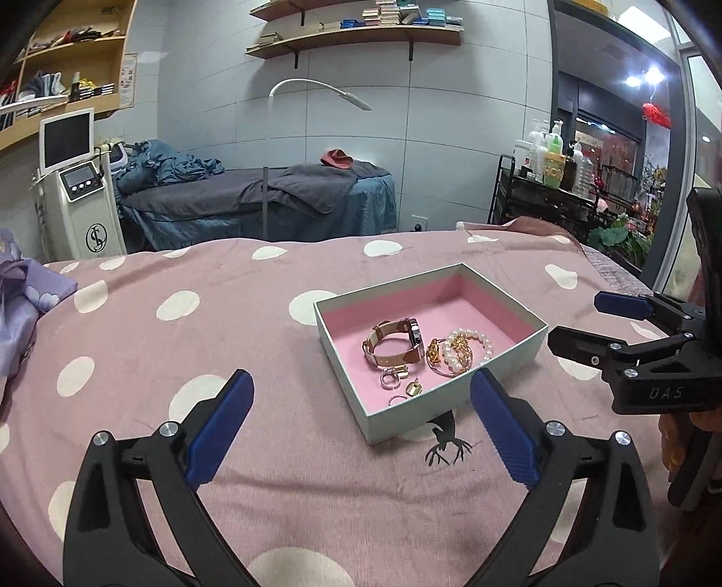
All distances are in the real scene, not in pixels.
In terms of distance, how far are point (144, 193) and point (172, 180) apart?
0.687ft

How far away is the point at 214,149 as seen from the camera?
1.691 metres

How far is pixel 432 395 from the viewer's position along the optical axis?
19.0cm

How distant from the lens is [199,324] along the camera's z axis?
0.999 ft

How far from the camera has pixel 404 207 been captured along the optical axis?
1.455 meters

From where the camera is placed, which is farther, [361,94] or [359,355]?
[361,94]

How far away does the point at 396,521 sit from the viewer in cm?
13.7

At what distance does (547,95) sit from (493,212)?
0.715m

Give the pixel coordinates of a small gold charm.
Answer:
(413, 388)

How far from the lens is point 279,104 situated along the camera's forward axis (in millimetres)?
1381

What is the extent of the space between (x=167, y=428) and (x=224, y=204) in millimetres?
1074

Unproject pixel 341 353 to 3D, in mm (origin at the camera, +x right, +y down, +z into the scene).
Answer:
(-19, 65, 288)

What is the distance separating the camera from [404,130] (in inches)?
49.03

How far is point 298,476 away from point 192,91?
256.4 centimetres

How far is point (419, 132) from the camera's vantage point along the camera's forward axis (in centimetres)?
122.5

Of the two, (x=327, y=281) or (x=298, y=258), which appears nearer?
(x=327, y=281)

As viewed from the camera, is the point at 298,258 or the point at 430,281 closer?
the point at 430,281

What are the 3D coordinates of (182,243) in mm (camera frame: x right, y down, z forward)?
(-856, -232, 1121)

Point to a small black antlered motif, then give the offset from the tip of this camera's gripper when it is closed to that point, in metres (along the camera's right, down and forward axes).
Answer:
(443, 439), offset (0.068, 0.086, 0.065)
